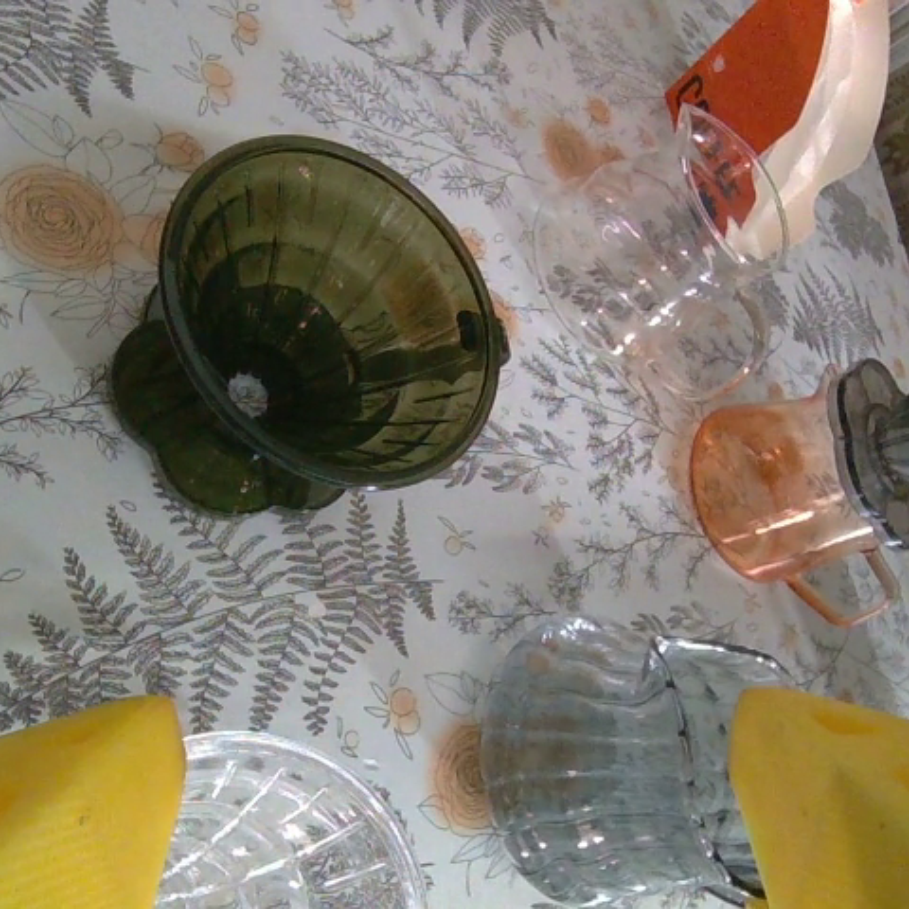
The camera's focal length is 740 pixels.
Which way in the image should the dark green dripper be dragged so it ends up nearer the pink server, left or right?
right
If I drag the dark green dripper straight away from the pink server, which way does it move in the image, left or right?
left
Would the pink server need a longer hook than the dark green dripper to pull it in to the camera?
yes
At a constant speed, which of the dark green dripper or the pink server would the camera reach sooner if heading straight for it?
the dark green dripper
